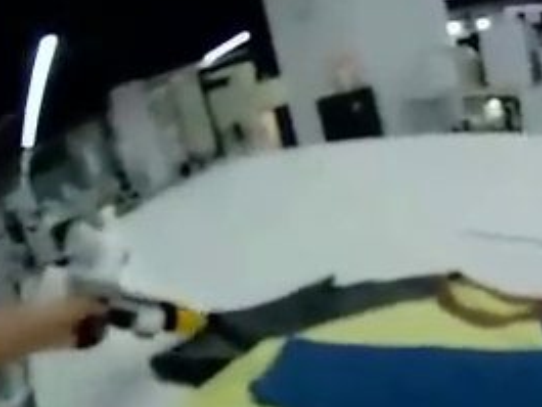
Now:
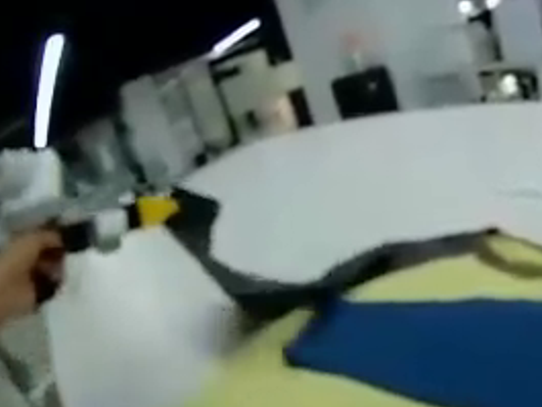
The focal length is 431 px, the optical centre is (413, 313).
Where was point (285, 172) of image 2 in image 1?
[263, 195]
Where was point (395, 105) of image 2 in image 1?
[379, 127]
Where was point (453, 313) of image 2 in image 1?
[409, 360]
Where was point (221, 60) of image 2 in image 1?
[211, 69]
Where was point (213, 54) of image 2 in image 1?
[203, 63]
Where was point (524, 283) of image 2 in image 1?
[481, 331]
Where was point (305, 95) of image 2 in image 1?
[290, 112]
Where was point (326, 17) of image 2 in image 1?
[315, 34]
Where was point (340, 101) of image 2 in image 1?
[324, 119]
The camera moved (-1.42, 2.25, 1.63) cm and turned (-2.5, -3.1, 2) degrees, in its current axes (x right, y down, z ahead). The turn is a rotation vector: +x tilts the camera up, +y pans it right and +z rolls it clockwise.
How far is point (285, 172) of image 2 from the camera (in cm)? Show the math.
In image 1: (263, 195)
Lens distortion: too large to triangulate
Depth by eye ≈ 99.7 cm
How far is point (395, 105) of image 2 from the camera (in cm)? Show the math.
In image 1: (379, 127)
Lens distortion: too large to triangulate
Depth by eye ≈ 265.8 cm
